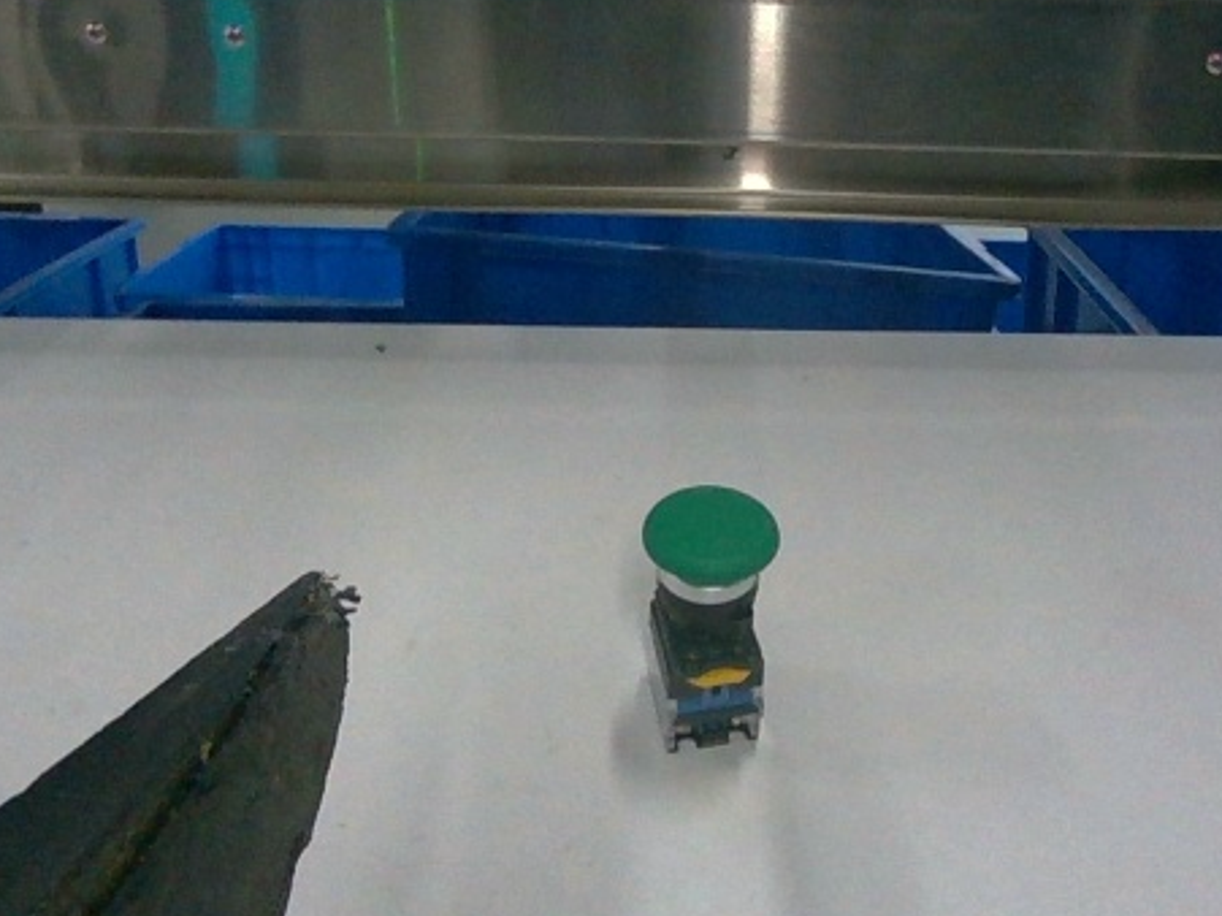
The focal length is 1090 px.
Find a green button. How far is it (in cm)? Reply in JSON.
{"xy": [711, 619], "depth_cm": 29.8}
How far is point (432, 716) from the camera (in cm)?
33.2
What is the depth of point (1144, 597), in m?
0.393
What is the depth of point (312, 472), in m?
0.437
